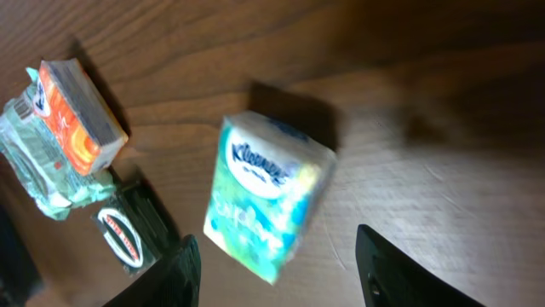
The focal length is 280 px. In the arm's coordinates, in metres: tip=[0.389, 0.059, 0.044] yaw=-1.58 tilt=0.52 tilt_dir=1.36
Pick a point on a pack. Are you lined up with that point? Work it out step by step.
Pack: at (268, 205)
Spot straight below the gripper: (301, 217)
Error right in the image ≈ -0.014 m
Error up in the image ≈ 0.004 m
Image right, in the arm's axes = (cos(yaw), sin(yaw)) = (cos(-1.58), sin(-1.58)) = (-0.009, -1.000)
Image up, in the arm's axes = (-sin(yaw), cos(yaw)) = (1.000, -0.009)
Move = error right × image right + error up × image up = -0.014 × (-0.009, -1.000) + 0.004 × (1.000, -0.009) = (0.004, 0.014) m
Goal = tip + move = (0.389, 0.059) + (0.004, 0.014) = (0.393, 0.073) m
Distance to move = √(0.004² + 0.014²) = 0.015 m
Lined up (within 0.02 m)? 0.015 < 0.02, so yes
